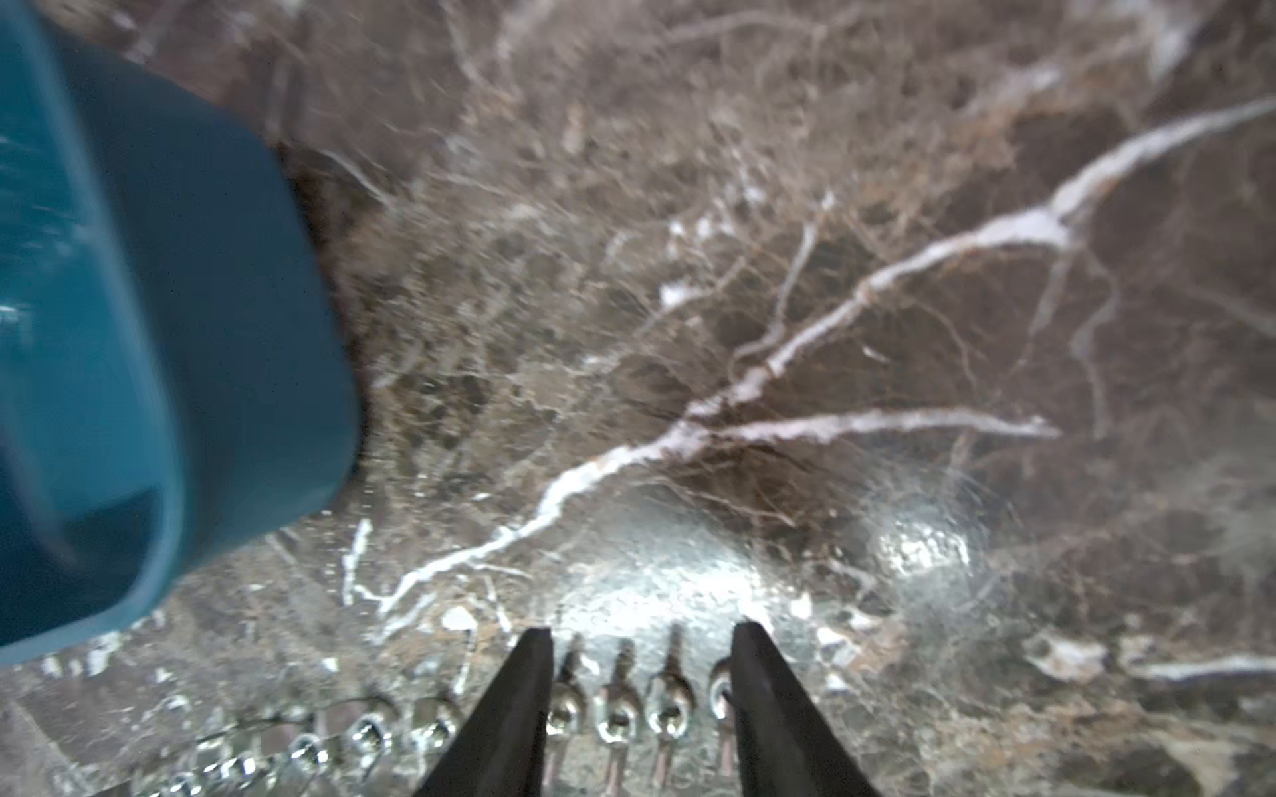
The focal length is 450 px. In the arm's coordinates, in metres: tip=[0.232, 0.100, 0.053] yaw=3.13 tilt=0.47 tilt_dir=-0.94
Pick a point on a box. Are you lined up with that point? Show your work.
Box: at (138, 345)
Going straight down, the gripper lands at: (680, 558)
Gap right in the image ≈ -0.111 m
Gap up in the image ≈ 0.061 m
Image right, in the arm's axes = (cos(yaw), sin(yaw)) = (cos(3.13), sin(3.13)) = (-1.000, 0.012)
Image up, in the arm's axes = (-sin(yaw), cos(yaw)) = (-0.012, -1.000)
Move = gap right × image right + gap up × image up = -0.111 × (-1.000, 0.012) + 0.061 × (-0.012, -1.000) = (0.110, -0.062) m
Goal = tip + move = (0.232, 0.100) + (0.110, -0.062) = (0.342, 0.038) m
Distance to move = √(0.110² + (-0.062)²) = 0.126 m
Lined up (within 0.02 m)? 0.126 ≥ 0.02, so no
